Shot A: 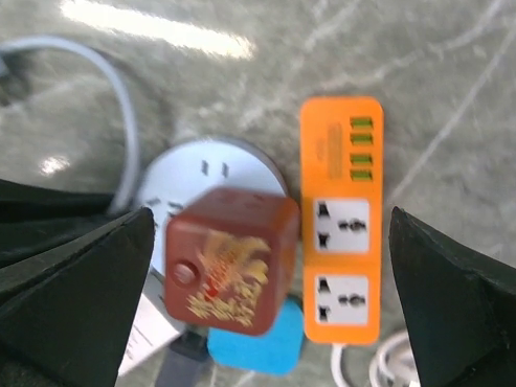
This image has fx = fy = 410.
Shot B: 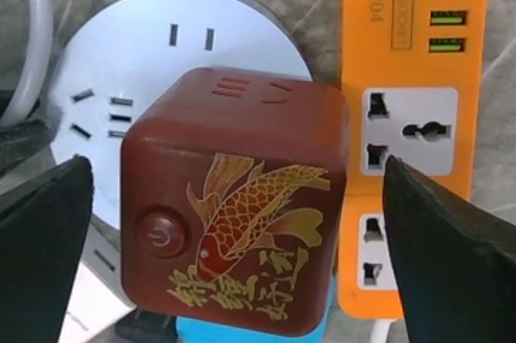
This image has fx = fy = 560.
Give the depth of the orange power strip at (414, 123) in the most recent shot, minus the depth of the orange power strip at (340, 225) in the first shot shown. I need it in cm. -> -5.1 cm
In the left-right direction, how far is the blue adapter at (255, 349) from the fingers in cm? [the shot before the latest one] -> 1.4 cm left
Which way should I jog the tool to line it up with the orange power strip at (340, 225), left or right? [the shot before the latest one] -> Right
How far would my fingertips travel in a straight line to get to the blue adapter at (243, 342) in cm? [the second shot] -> 13.0 cm
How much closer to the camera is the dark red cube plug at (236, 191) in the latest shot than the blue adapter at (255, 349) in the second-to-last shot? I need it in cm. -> 15.3 cm
